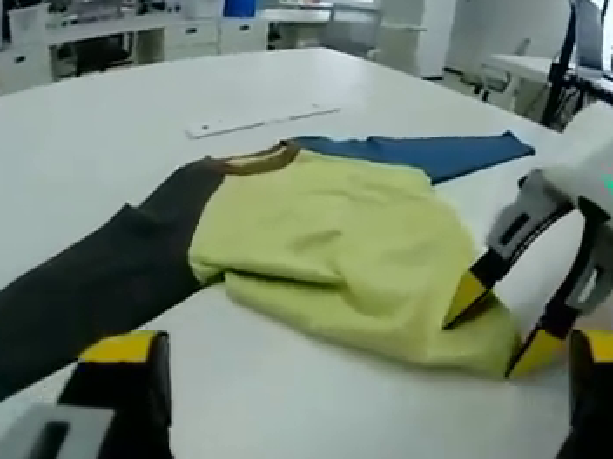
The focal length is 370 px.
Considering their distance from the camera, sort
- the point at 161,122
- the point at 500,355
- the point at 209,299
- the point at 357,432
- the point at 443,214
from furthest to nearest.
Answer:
the point at 161,122, the point at 443,214, the point at 209,299, the point at 500,355, the point at 357,432

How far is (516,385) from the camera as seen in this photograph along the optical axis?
0.735 ft

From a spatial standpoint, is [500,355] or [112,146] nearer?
[500,355]

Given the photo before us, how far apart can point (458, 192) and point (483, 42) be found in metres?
5.39

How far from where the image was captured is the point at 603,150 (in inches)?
5.36

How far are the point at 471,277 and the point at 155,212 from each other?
0.31 m

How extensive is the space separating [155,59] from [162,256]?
2455mm

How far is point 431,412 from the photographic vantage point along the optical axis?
214mm

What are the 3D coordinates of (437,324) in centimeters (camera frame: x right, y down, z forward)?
(9.4, 7.2, 25.3)

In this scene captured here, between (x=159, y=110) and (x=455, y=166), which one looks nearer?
(x=455, y=166)

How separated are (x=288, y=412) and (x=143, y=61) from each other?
296.2 centimetres

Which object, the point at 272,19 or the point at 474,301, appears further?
the point at 272,19

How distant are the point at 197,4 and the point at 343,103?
6.853 ft

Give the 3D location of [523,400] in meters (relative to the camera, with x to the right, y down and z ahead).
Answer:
(0.149, 0.132, 0.213)

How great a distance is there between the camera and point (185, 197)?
0.40 metres

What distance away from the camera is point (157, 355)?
0.10 metres

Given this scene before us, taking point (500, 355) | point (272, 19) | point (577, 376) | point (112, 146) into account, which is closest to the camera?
point (577, 376)

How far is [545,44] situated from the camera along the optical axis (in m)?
3.78

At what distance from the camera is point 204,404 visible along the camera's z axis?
21.6 centimetres

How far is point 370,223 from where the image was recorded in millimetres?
374

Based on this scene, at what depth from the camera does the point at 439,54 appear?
426.0cm

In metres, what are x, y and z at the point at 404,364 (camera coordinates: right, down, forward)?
(0.068, 0.100, 0.248)

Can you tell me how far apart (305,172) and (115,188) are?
0.24m
